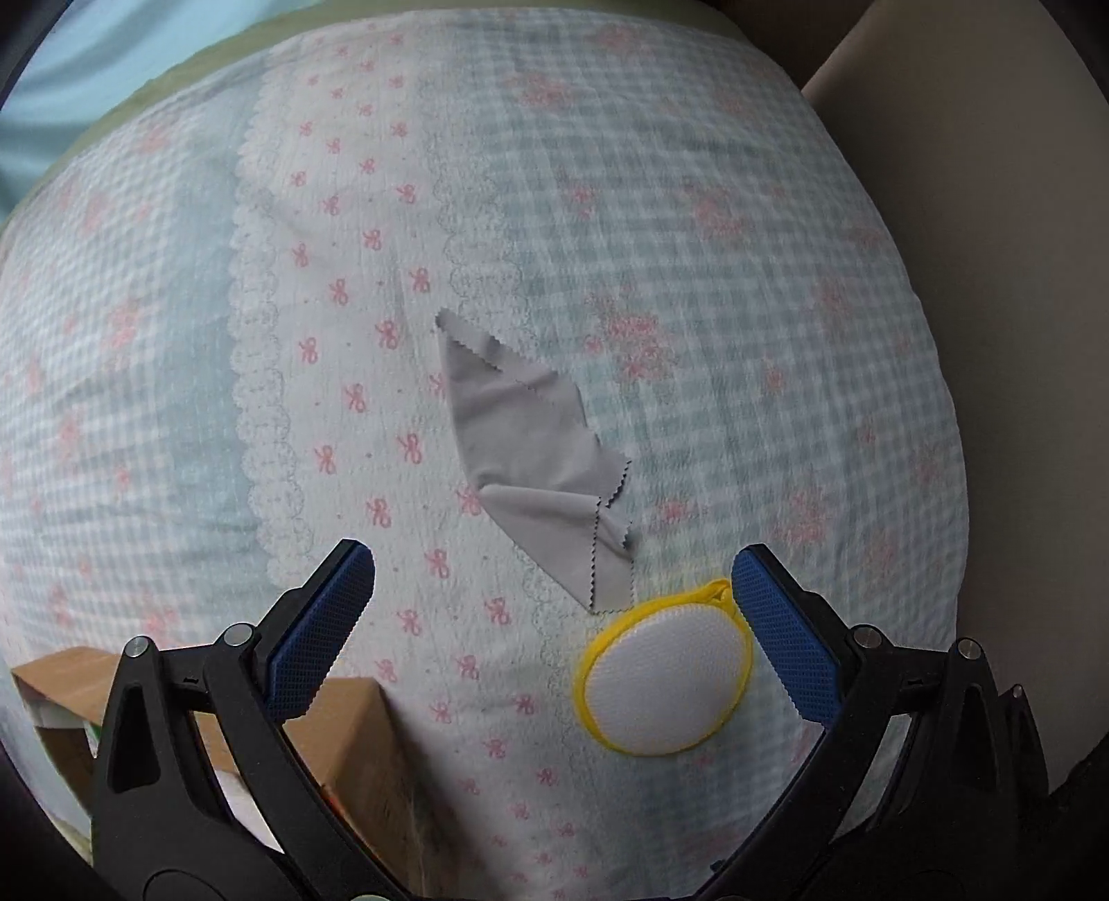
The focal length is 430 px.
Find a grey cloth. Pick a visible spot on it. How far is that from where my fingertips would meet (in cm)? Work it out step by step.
Where the fingertips would meet: pixel (554, 535), depth ≈ 13.1 cm
Grey cloth: pixel (540, 473), depth ≈ 21.7 cm
Ahead = object depth - fingertip depth = 21.7 - 13.1 = 8.6 cm
Right of the fingertips ≈ -0.7 cm
Down from the fingertips ≈ -1.0 cm
Distance = √(ahead² + right² + down²) = √(8.6² + (-0.7)² + (-1.0)²) = 8.7 cm
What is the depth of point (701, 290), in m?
0.243
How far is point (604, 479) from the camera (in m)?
0.220
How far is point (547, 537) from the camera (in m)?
0.213
